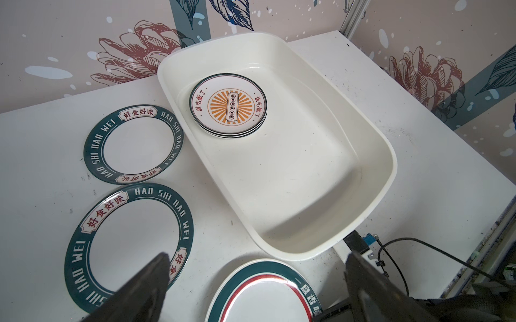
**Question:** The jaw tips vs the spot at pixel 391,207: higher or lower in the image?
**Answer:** lower

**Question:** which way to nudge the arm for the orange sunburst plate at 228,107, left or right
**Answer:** left

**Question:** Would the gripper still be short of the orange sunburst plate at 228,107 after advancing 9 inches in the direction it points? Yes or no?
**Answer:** yes

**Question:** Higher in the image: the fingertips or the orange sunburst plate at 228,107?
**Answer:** the orange sunburst plate at 228,107

